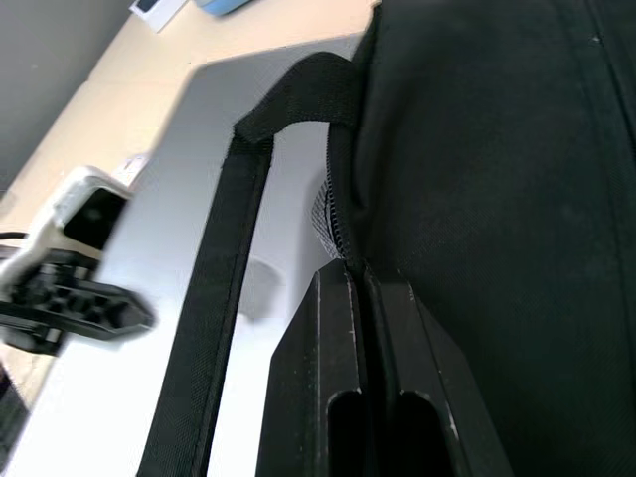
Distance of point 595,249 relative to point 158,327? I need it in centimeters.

About 17.6 cm apart.

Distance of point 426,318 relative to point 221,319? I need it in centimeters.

About 4.8 cm apart.

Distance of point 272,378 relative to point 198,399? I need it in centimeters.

About 2.8 cm apart.

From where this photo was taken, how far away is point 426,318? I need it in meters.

Roughly 0.070 m.

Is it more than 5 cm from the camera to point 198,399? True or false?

True

